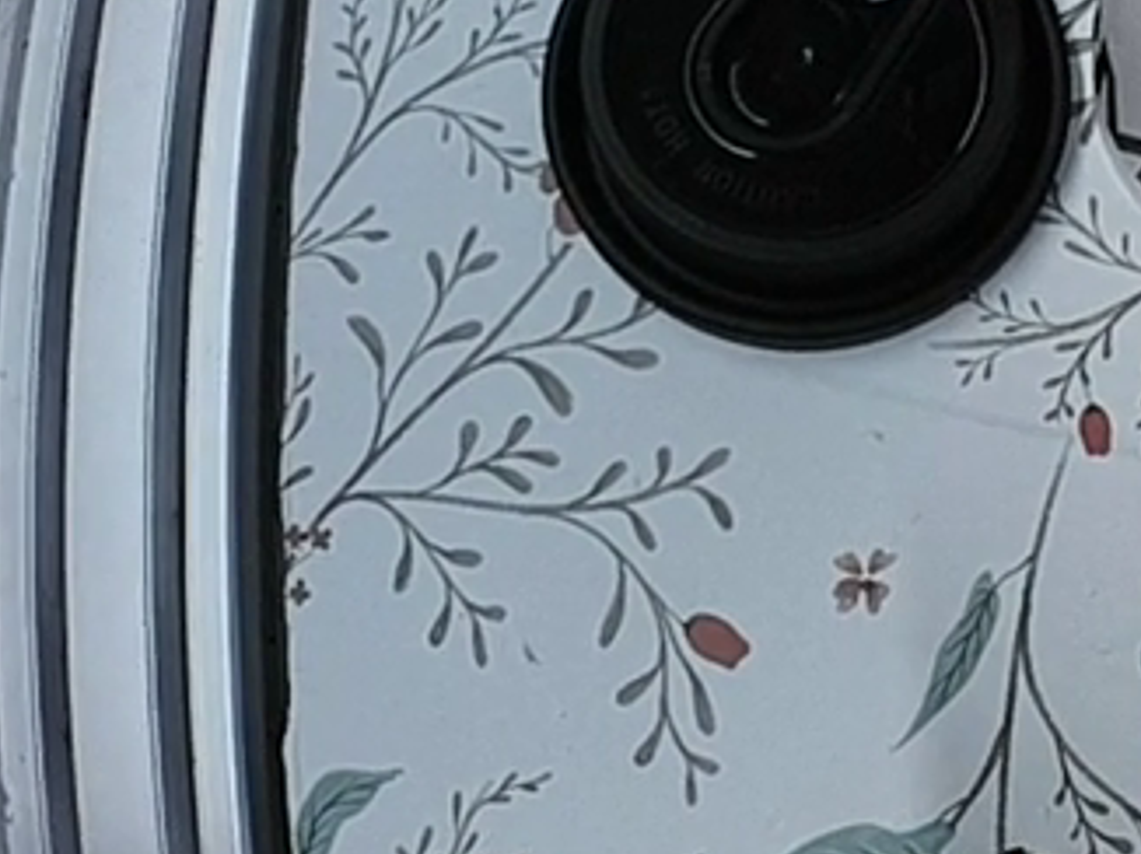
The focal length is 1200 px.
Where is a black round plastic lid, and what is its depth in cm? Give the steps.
Position in the image: (803, 64)
Edges: (547, 98), (1069, 98)
Apparent size = 1069 − 547 = 522 px
Actual size ≈ 8.7 cm
Depth = focal length × actual size ÷ apparent size = 1200 × 8.7 ÷ 522 = 20.0 cm
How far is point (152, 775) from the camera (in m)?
0.193
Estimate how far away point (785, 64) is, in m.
0.194
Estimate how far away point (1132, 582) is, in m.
0.184
